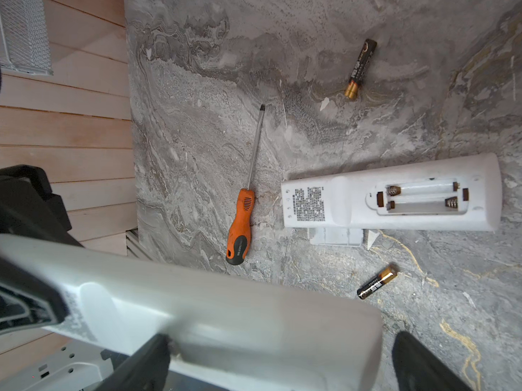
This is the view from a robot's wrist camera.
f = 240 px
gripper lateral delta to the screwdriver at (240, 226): 5 cm to the left
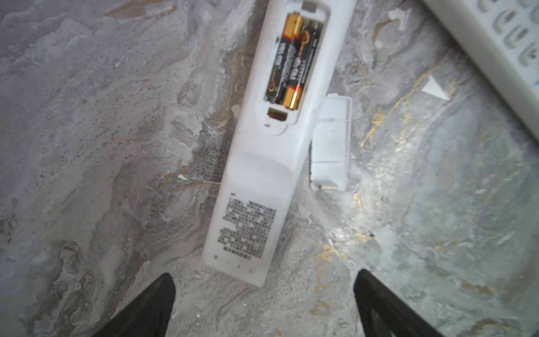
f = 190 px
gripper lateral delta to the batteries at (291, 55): 2 cm to the right
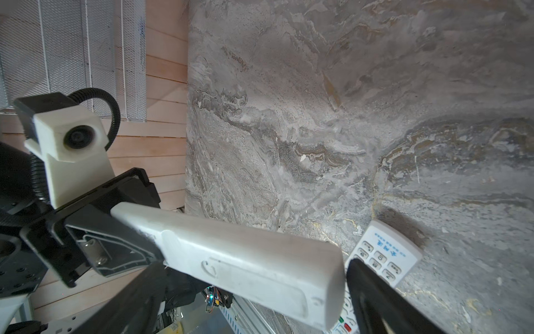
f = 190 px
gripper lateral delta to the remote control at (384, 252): 14 cm to the right
